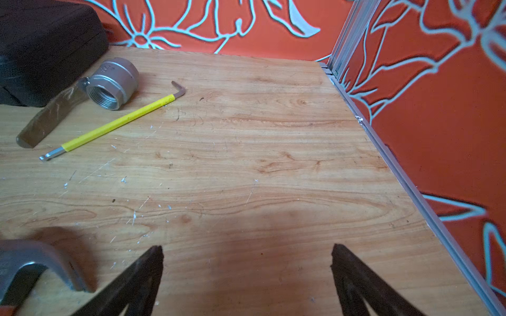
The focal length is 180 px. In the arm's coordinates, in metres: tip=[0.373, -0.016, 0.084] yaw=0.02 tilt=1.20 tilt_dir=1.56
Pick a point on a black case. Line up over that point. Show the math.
Black case: at (53, 38)
Going straight down, the gripper lands at: (241, 280)
Error right in the image ≈ -0.262 m
Error up in the image ≈ 0.234 m
Image right, in the arm's axes = (cos(yaw), sin(yaw)) = (cos(0.02), sin(0.02)) = (1.000, 0.020)
Image up, in the arm's axes = (-sin(yaw), cos(yaw)) = (-0.020, 1.000)
Move = error right * image right + error up * image up = -0.262 * (1.000, 0.020) + 0.234 * (-0.020, 1.000) = (-0.267, 0.229) m
Goal = tip + move = (0.373, -0.016) + (-0.267, 0.229) = (0.106, 0.213) m
Distance to move = sqrt((-0.267)^2 + 0.229^2) = 0.352 m
Lined up to begin with (within 0.02 m)? 0.352 >= 0.02, so no
